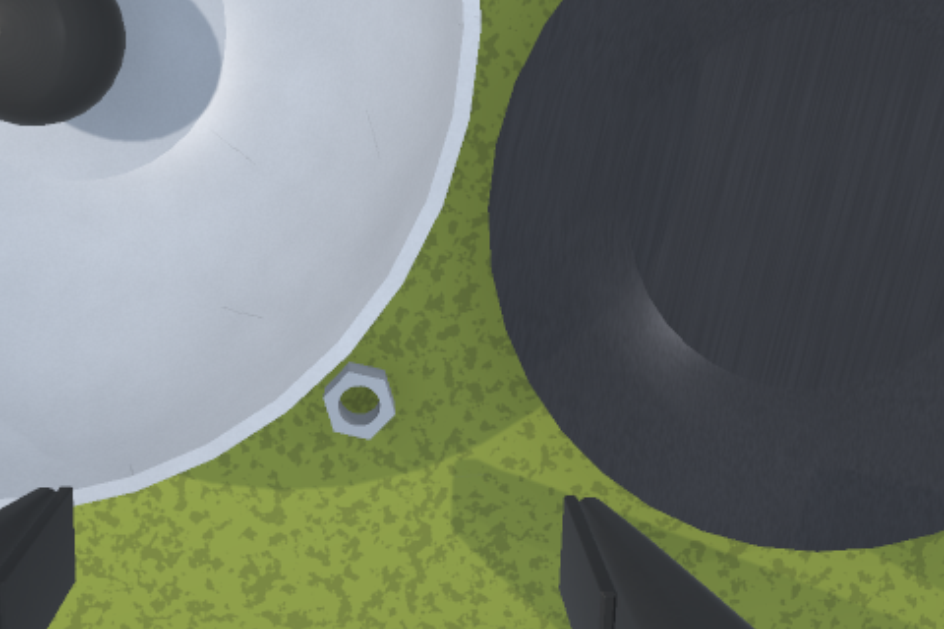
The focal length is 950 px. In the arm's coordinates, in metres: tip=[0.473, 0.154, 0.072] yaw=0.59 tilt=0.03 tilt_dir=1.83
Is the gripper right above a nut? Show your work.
Nut: pixel (356, 421)
Where the gripper would land: (342, 363)
Gap right in the picture ≈ 0.004 m
Gap up in the picture ≈ -0.014 m
Picture right, in the arm's axes = (cos(yaw), sin(yaw)) = (cos(0.59), sin(0.59)) = (0.831, 0.556)
Picture up, in the arm's axes = (-sin(yaw), cos(yaw)) = (-0.556, 0.831)
Move = gap right · picture right + gap up · picture up = 0.004 · (0.831, 0.556) + (-0.014) · (-0.556, 0.831) = (0.011, -0.009) m
Goal = tip + move = (0.473, 0.154) + (0.011, -0.009) = (0.484, 0.145) m
Distance to move = √(0.011² + (-0.009)²) = 0.014 m
Lined up (within 0.02 m)? 0.014 < 0.02, so yes
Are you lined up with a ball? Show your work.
Ball: pixel (28, 34)
Where the gripper would land: (342, 363)
Gap right in the picture ≈ -0.063 m
Gap up in the picture ≈ 0.081 m
Picture right, in the arm's axes = (cos(yaw), sin(yaw)) = (cos(0.59), sin(0.59)) = (0.831, 0.556)
Picture up, in the arm's axes = (-sin(yaw), cos(yaw)) = (-0.556, 0.831)
Move = gap right · picture right + gap up · picture up = -0.063 · (0.831, 0.556) + 0.081 · (-0.556, 0.831) = (-0.097, 0.032) m
Goal = tip + move = (0.473, 0.154) + (-0.097, 0.032) = (0.376, 0.186) m
Distance to move = √((-0.097)² + 0.032²) = 0.102 m
Lined up (within 0.02 m)? 0.102 ≥ 0.02, so no
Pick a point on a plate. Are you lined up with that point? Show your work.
Plate: pixel (846, 195)
Where the gripper would land: (342, 363)
Gap right in the picture ≈ 0.125 m
Gap up in the picture ≈ 0.046 m
Picture right, in the arm's axes = (cos(yaw), sin(yaw)) = (cos(0.59), sin(0.59)) = (0.831, 0.556)
Picture up, in the arm's axes = (-sin(yaw), cos(yaw)) = (-0.556, 0.831)
Move = gap right · picture right + gap up · picture up = 0.125 · (0.831, 0.556) + 0.046 · (-0.556, 0.831) = (0.078, 0.108) m
Goal = tip + move = (0.473, 0.154) + (0.078, 0.108) = (0.551, 0.262) m
Distance to move = √(0.078² + 0.108²) = 0.133 m
Lined up (within 0.02 m)? 0.133 ≥ 0.02, so no
